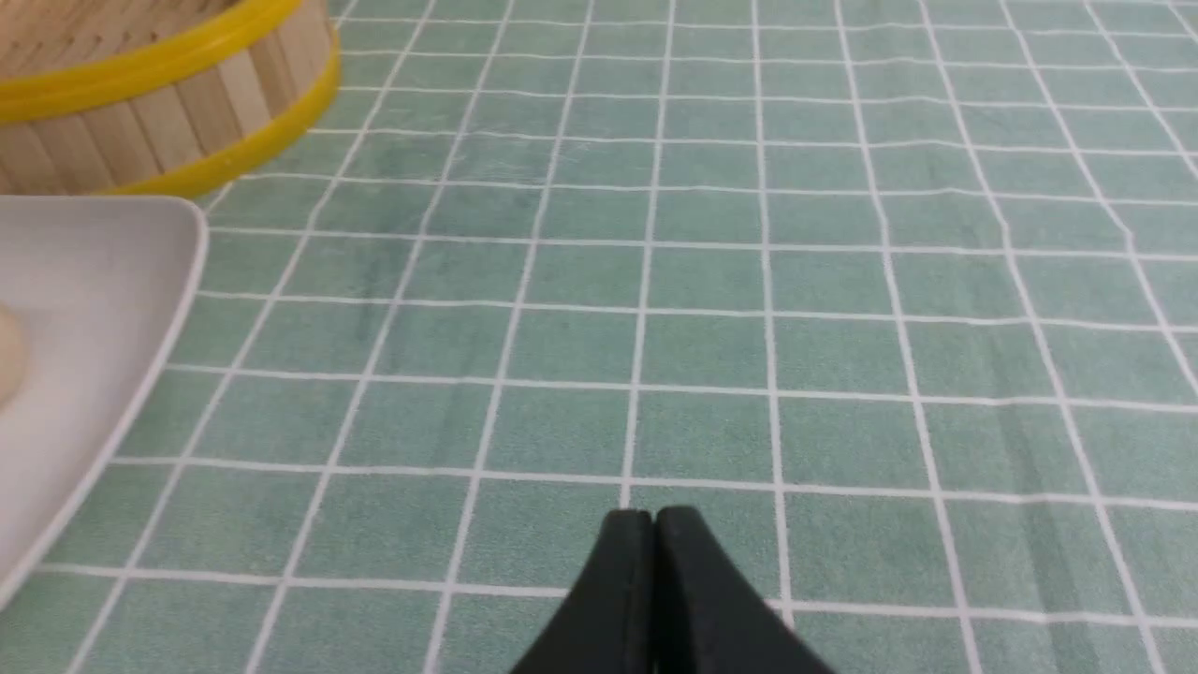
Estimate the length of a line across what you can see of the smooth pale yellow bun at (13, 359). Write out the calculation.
Physical size ≈ 2.7 cm
Edges: (13, 315), (13, 393)
Apparent size = 393 - 315 = 78 px
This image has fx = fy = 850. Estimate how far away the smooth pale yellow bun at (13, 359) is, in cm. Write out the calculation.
Distance from the camera = focal length * physical size / apparent size = 850 * 2.7 / 78 = 29.4 cm
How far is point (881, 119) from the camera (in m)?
0.421
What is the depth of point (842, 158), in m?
0.400
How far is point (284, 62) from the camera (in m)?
0.401
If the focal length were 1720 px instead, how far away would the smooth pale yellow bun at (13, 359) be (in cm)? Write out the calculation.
Distance from the camera = focal length * physical size / apparent size = 1720 * 2.7 / 78 = 59.5 cm
